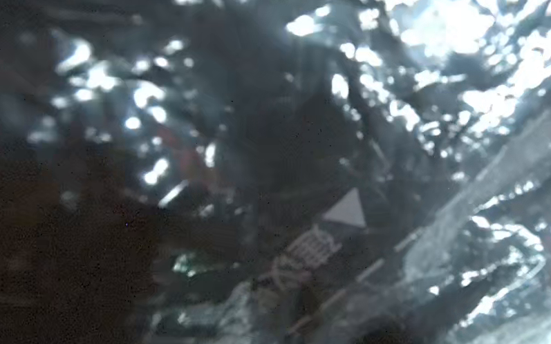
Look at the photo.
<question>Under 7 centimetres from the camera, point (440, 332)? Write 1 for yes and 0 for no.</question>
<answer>0</answer>
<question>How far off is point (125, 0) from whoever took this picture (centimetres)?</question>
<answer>About 5.6 centimetres.</answer>
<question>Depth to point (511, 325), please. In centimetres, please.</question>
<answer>9.7 centimetres from the camera.</answer>
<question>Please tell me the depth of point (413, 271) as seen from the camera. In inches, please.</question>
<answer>Approximately 3.4 inches.</answer>
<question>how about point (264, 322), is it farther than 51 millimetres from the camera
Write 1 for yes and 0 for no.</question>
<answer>1</answer>
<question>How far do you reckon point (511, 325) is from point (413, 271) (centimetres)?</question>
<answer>It's about 3.2 centimetres.</answer>
